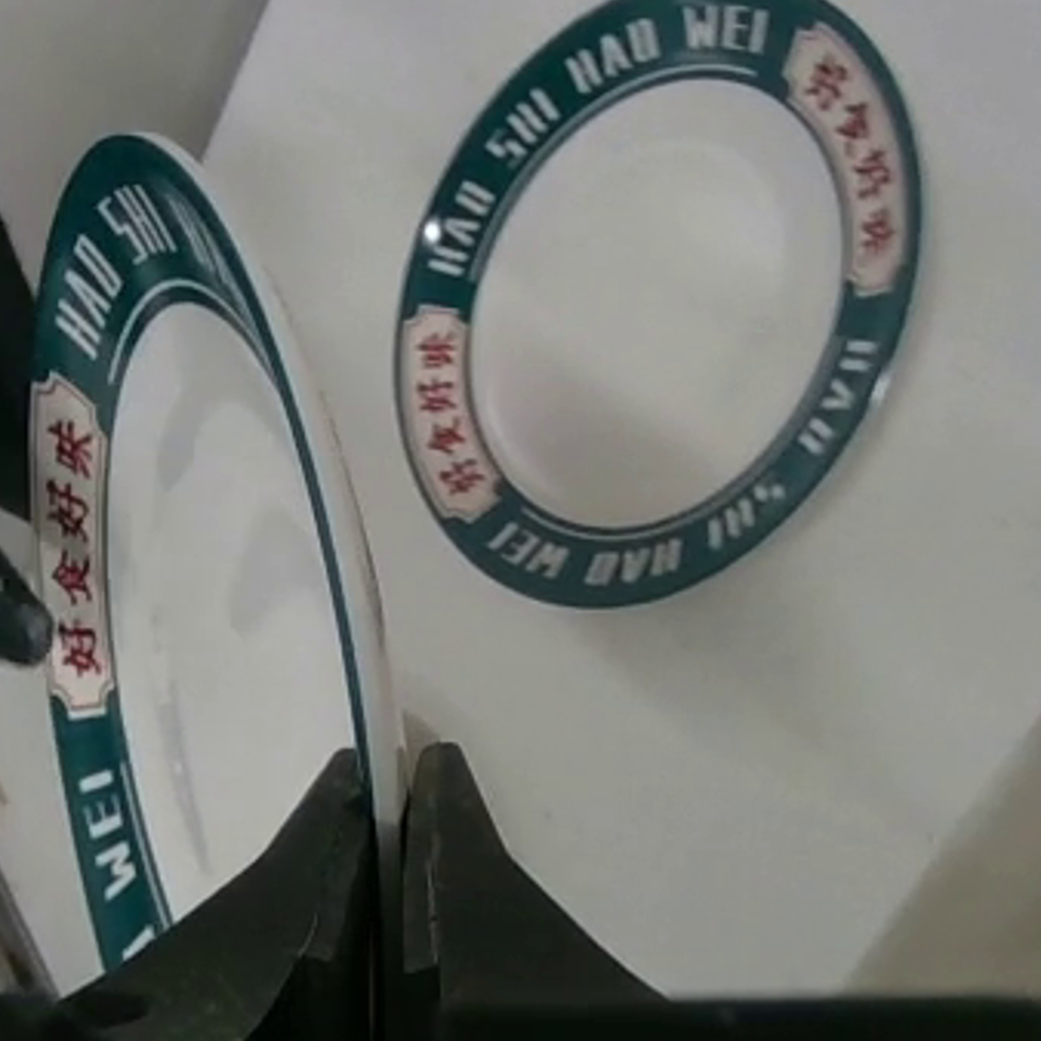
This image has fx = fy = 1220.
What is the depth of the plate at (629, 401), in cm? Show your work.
Actual size: about 18.0 cm
Edges: (475, 562), (841, 13)
Size in pixels = sqrt((841 - 475)^2 + (562 - 13)^2) = 660 px
Depth = focal length * actual size / size in pixels = 1220 * 18.0 / 660 = 33.3 cm
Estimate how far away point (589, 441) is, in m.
0.363
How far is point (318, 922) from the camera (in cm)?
9.0
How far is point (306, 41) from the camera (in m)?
0.492
